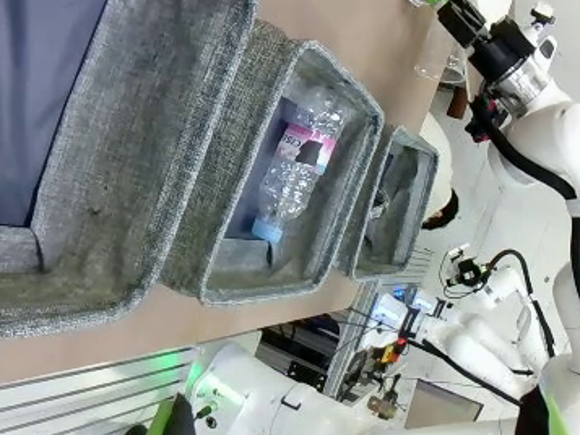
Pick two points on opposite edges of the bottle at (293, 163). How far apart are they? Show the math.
Physical size ≈ 5.0 cm
Opposite edges: (274, 155), (319, 174)
Apparent size = √((319 − 274)² + (174 − 155)²) = 49 px
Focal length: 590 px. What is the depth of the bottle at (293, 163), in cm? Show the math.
Depth = focal length × physical size / apparent size = 590 × 5.0 / 49 = 60.2 cm
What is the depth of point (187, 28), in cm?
33.9
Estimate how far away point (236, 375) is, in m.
0.985
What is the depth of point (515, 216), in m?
3.575
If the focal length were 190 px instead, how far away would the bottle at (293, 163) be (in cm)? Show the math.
Depth = focal length × physical size / apparent size = 190 × 5.0 / 49 = 19.4 cm
